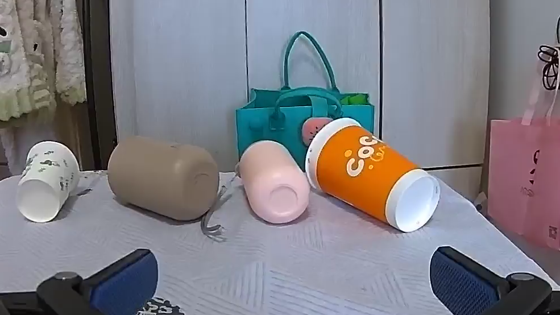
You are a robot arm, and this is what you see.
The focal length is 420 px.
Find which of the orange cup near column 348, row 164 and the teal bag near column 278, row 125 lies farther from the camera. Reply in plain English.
Comparing the teal bag near column 278, row 125 and the orange cup near column 348, row 164, the more distant object is the teal bag.
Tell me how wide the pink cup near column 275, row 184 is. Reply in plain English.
The pink cup near column 275, row 184 measures 0.057m across.
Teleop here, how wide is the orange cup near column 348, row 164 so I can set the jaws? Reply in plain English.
Width-wise, the orange cup near column 348, row 164 comes in at 0.068m.
